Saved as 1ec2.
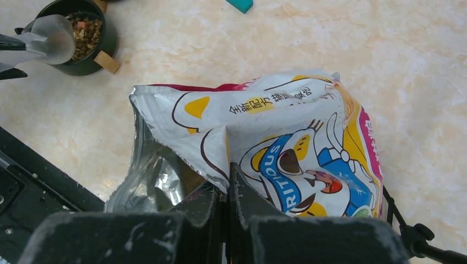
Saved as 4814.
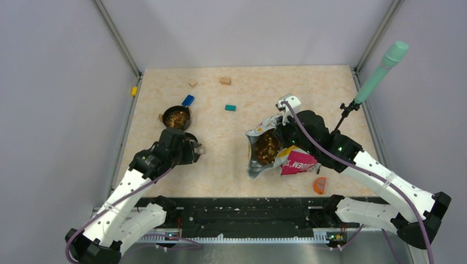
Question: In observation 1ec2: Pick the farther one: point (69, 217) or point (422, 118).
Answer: point (422, 118)

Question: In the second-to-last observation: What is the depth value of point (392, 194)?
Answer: 14.6 in

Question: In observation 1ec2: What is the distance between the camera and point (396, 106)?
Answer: 15.5 in

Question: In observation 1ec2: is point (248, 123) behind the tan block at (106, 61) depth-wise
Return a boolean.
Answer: false

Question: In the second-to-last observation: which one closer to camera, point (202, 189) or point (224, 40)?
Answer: point (202, 189)

